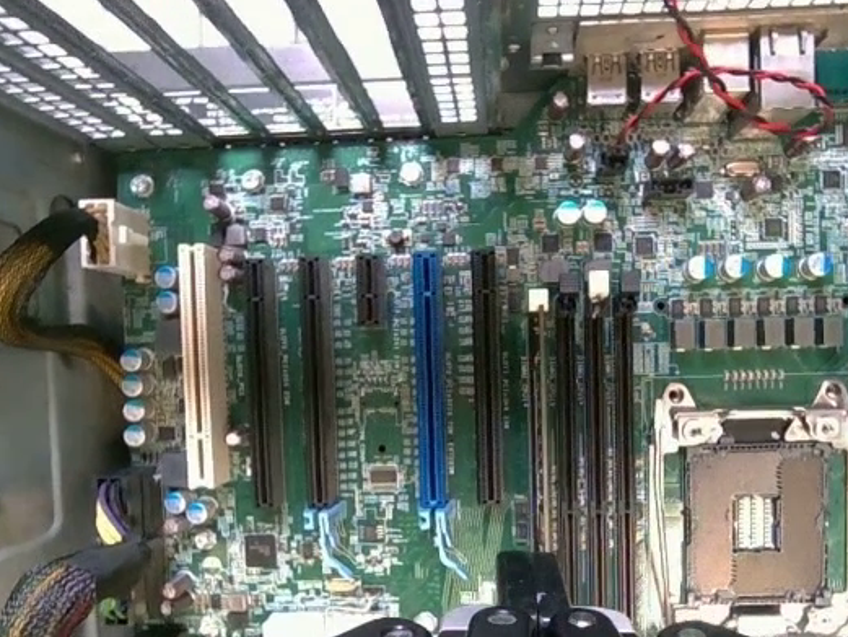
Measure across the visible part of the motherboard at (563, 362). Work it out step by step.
True size: about 17.8 cm
Opposite edges: (554, 88), (572, 596)
Size in the image = sqrt((572 - 554)^2 + (596 - 88)^2) = 508 px
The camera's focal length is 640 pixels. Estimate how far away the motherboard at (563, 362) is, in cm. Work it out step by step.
Distance from the camera = focal length * true size / size in the image = 640 * 17.8 / 508 = 22.4 cm
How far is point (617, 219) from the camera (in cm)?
22.9
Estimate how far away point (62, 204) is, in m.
0.22
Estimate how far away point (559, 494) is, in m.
0.23
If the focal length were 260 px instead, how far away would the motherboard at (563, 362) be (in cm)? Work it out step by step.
Distance from the camera = focal length * true size / size in the image = 260 * 17.8 / 508 = 9.1 cm
